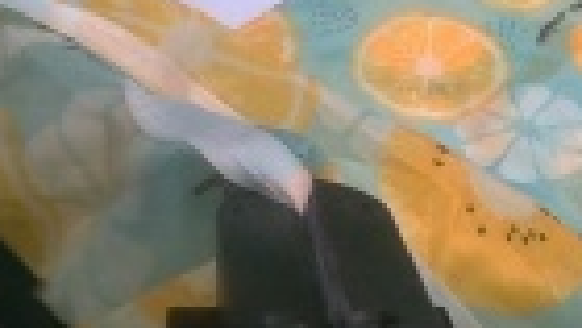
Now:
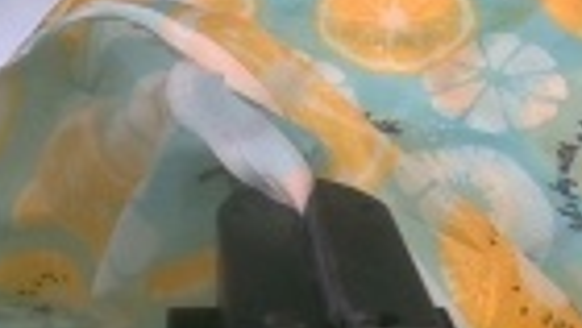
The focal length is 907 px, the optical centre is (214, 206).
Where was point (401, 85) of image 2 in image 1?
[435, 132]
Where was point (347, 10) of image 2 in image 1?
[382, 57]
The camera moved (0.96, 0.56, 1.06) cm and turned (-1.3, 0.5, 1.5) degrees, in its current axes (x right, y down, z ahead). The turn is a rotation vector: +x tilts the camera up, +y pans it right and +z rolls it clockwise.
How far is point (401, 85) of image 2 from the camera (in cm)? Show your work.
Same point in image 1: (435, 132)
Lens distortion: small
With the camera's turn undone = (435, 132) rotated by (1.3, -0.5, -1.5) degrees = (425, 106)
Shift in x = 425 - 401 = 24 px
Pixels from centre = 425 - 214 = 211 px
Depth = (focal length · move right - pixels from centre · move ahead) / shift = (907 · 0.96 - 211 · 1.06) / 24 = (870.72 - 223.66) / 24 = 647.06 / 24 = 27.0 cm
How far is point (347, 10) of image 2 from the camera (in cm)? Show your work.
Same point in image 1: (382, 57)
Lens distortion: small
With the camera's turn undone = (382, 57) rotated by (1.3, -0.5, -1.5) degrees = (370, 32)
Shift in x = 370 - 347 = 23 px
Pixels from centre = 370 - 214 = 156 px
Depth = (focal length · move right - pixels from centre · move ahead) / shift = (907 · 0.96 - 156 · 1.06) / 23 = (870.72 - 165.36) / 23 = 705.36 / 23 = 30.7 cm
